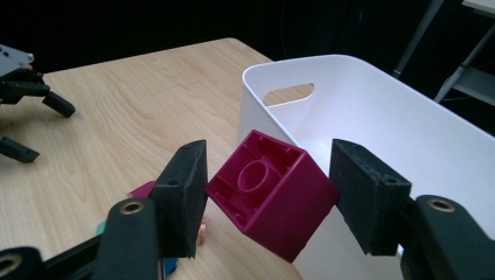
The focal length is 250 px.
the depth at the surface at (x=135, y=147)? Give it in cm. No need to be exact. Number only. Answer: 36
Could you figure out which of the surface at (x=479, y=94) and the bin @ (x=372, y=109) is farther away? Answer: surface at (x=479, y=94)
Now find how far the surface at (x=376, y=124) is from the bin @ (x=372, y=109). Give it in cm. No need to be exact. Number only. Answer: 2
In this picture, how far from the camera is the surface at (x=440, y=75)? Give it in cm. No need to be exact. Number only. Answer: 169
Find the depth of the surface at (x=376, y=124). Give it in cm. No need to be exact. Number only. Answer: 32
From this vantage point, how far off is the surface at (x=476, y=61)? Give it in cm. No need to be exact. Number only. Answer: 151
